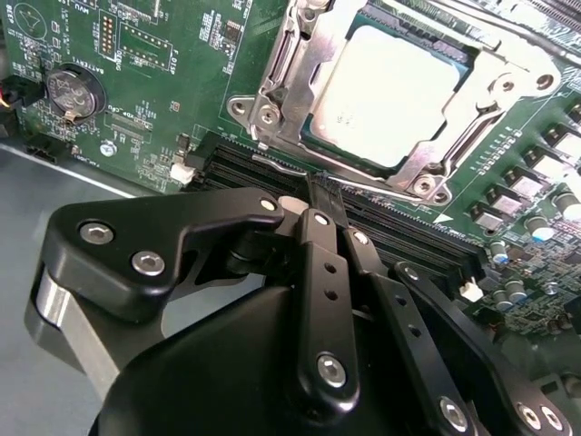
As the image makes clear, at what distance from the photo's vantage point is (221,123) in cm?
15.1

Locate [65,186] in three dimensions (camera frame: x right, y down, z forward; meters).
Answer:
(-0.105, -0.013, 0.168)

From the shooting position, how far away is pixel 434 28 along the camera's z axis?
0.371 feet

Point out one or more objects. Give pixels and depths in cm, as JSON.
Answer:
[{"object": "cpu cover", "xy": [304, 68], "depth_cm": 12.4}, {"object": "green circuit board", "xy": [182, 82], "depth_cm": 14.2}, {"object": "round coin battery", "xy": [72, 91], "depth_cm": 14.5}]

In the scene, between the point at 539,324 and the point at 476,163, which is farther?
the point at 539,324

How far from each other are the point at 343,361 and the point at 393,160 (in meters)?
0.092

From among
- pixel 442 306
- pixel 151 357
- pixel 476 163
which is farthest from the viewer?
pixel 476 163

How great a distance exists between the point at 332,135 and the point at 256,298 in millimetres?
76

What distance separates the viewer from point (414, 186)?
5.79 inches

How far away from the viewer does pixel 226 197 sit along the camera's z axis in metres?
0.110

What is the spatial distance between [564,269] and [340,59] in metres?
0.151

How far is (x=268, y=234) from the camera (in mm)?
114

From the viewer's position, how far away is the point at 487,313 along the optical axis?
0.665 feet

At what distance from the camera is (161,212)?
0.091m

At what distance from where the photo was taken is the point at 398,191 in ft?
0.503

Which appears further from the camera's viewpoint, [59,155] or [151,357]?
[59,155]

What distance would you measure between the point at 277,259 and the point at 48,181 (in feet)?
0.402

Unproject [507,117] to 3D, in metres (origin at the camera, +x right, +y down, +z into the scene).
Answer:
(0.080, -0.036, 0.130)
